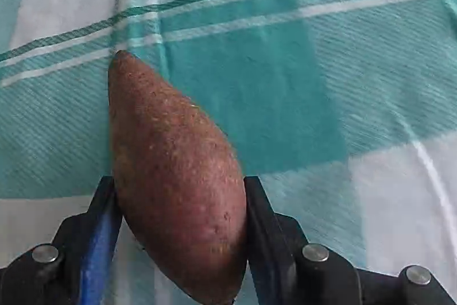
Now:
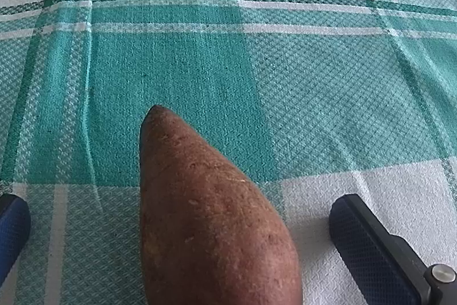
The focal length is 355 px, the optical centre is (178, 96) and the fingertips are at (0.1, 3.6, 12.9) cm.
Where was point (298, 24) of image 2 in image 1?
[351, 0]
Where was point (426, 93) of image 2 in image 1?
out of view
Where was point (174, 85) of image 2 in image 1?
[246, 83]
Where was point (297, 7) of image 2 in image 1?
out of view
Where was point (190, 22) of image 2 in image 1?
[250, 17]
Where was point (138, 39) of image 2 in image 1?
[206, 42]
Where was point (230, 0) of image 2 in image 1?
out of view
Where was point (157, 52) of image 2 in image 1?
[225, 53]
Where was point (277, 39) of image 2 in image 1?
[333, 20]
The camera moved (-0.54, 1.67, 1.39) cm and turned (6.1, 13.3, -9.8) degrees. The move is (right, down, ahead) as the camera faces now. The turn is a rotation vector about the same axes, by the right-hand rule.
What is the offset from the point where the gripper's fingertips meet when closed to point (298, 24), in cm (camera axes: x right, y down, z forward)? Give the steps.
Same point in image 1: (351, 0)
Lens distortion: too large to triangulate
Estimated depth: about 16.1 cm
Right of the camera: about 5.8 cm
Down from the camera: about -3.4 cm
Offset = (right, down, depth) - fingertips = (5.8, -3.4, 16.1) - (0.1, 3.6, 12.9) = (5.7, -7.0, 3.2) cm
Is that point where the fingertips would close? no
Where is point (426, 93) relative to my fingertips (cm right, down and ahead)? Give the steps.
Same point in image 1: out of view, so can't triangulate
Estimated depth: about 13.7 cm
Right of the camera: about 11.7 cm
Down from the camera: about -0.1 cm
Offset = (right, down, depth) - fingertips = (11.7, -0.1, 13.7) - (0.1, 3.6, 12.9) = (11.6, -3.7, 0.8) cm
Is that point where the fingertips would close? no
